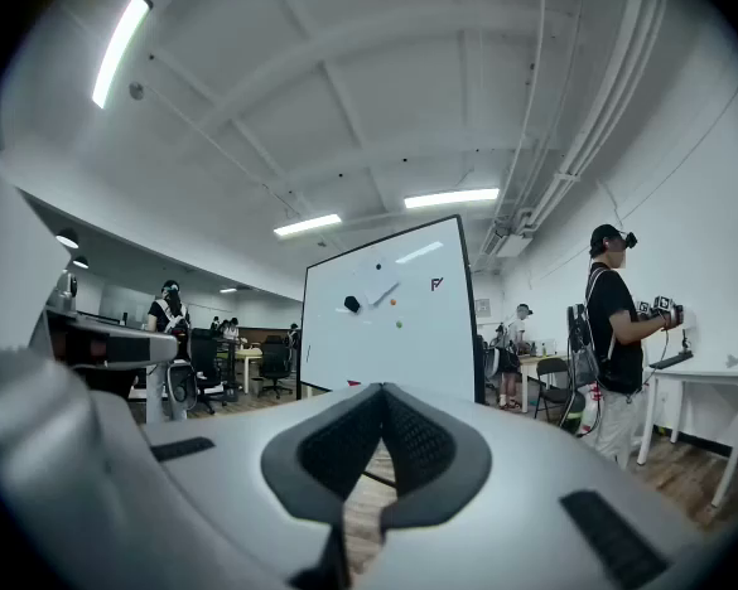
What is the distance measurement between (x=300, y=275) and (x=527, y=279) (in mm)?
5949

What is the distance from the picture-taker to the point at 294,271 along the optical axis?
17.653ft

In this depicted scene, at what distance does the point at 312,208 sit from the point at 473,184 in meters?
3.231

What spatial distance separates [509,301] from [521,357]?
7.576ft

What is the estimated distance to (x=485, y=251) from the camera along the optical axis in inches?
158.12

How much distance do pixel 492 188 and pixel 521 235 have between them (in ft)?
5.761

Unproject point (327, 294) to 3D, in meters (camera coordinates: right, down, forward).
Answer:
(-0.289, -0.004, 1.313)

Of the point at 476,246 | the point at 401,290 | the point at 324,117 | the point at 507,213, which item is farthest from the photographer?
the point at 476,246

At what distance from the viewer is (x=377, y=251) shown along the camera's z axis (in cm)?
109.5

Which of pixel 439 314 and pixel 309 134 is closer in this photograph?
pixel 439 314

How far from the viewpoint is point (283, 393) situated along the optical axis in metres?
3.498

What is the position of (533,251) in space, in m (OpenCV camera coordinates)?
(3.435, -0.905, 3.148)

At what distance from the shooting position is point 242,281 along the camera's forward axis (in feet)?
12.807

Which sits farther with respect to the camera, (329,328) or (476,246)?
(476,246)

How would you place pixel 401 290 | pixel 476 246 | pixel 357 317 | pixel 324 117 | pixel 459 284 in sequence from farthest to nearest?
pixel 476 246
pixel 324 117
pixel 357 317
pixel 401 290
pixel 459 284

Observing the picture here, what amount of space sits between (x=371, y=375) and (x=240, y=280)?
13.592 ft

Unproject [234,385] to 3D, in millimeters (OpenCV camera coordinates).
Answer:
(-2352, 1564, 2797)

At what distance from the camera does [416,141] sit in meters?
2.235

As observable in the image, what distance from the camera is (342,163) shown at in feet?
8.836

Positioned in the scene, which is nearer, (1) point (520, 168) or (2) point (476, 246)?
(1) point (520, 168)

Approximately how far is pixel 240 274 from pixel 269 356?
191.5 centimetres

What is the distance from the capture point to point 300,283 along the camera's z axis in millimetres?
5528

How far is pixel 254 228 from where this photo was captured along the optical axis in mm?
4165
